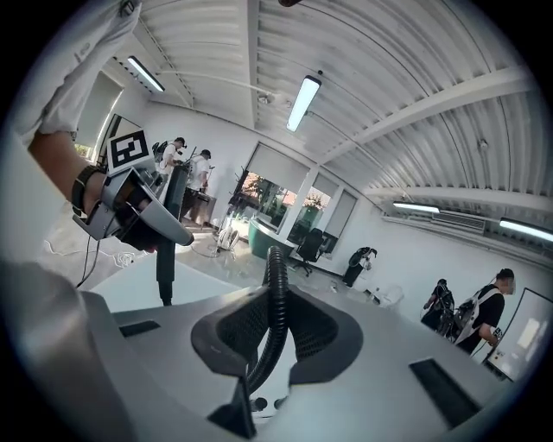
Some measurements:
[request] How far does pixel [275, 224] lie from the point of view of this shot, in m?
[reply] 3.674
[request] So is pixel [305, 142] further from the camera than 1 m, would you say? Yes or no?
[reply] Yes.
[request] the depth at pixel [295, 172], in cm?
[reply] 337.8
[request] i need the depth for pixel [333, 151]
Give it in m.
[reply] 2.515
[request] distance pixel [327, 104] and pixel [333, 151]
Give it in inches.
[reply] 45.9
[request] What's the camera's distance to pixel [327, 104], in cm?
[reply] 145.5
